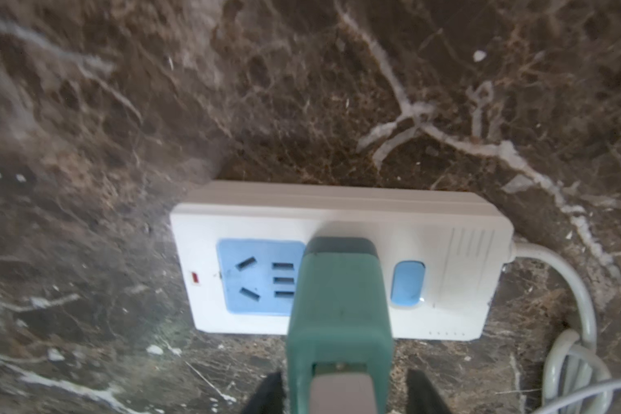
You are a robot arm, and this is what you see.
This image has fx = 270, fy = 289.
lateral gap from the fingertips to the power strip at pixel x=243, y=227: Left 38 mm.
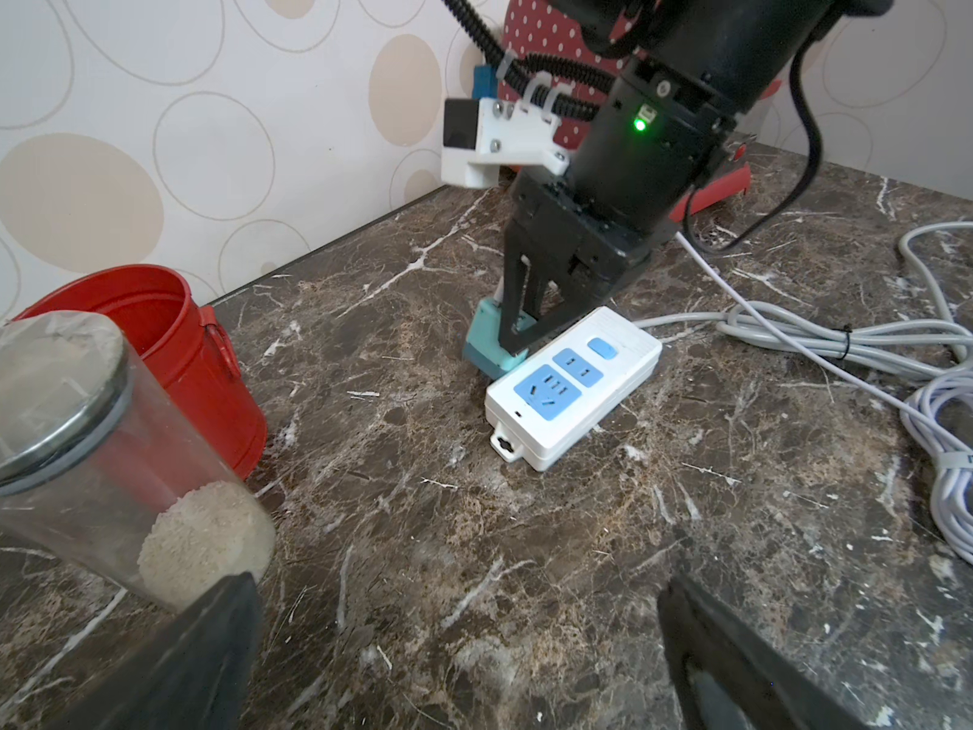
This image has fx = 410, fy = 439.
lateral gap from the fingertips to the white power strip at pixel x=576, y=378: Right 80 mm.
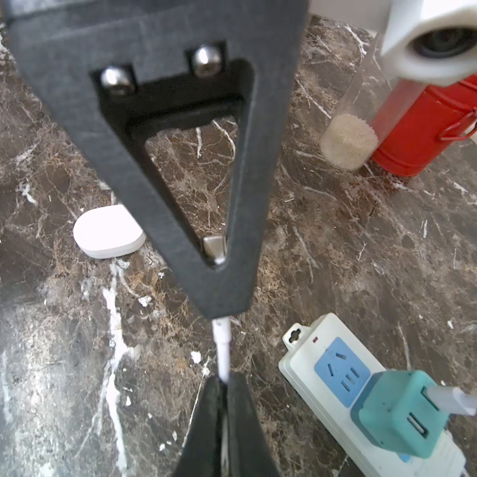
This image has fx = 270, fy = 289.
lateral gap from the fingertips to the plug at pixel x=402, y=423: Right 100 mm.
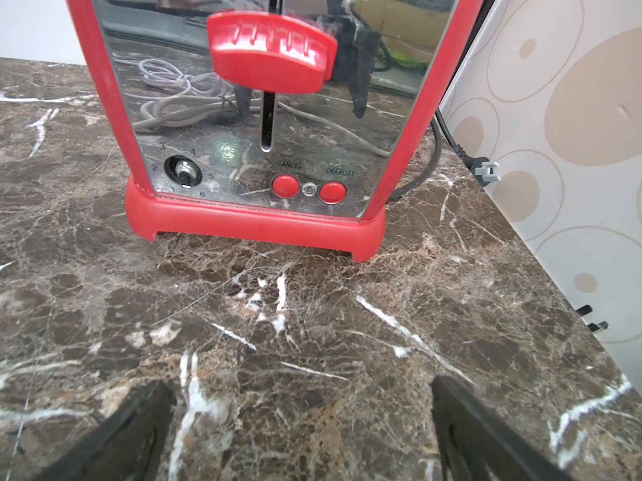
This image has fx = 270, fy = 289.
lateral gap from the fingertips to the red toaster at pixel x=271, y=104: Left 15 mm.
